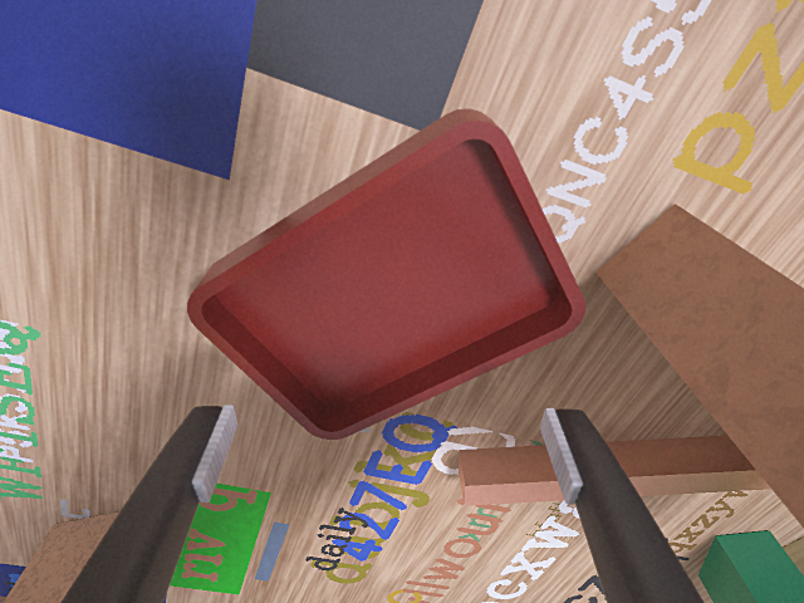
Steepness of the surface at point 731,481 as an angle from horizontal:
0°
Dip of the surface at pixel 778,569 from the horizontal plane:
90°
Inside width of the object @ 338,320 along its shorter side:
5.6 centimeters
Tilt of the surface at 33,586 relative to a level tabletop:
90°
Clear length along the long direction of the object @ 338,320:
8.1 centimeters
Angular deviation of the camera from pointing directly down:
32°
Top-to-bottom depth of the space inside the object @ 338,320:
1.0 centimeters
